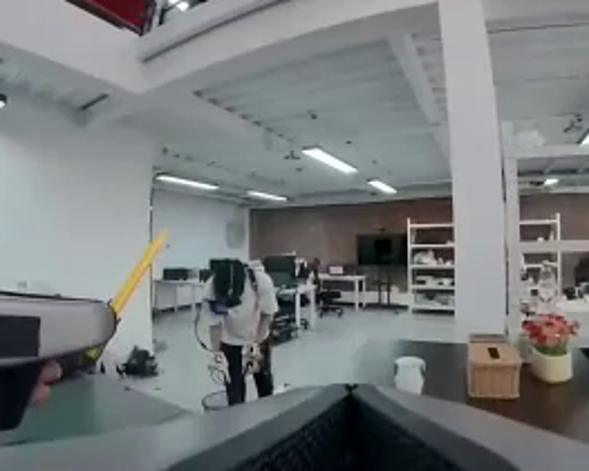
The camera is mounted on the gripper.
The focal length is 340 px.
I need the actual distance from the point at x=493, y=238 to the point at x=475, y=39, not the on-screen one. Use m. 0.88
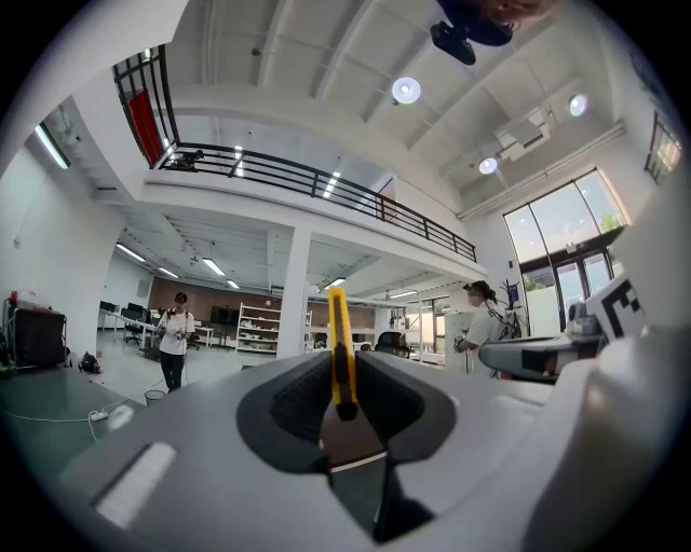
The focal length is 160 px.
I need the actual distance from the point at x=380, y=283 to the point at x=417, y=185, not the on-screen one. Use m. 2.98
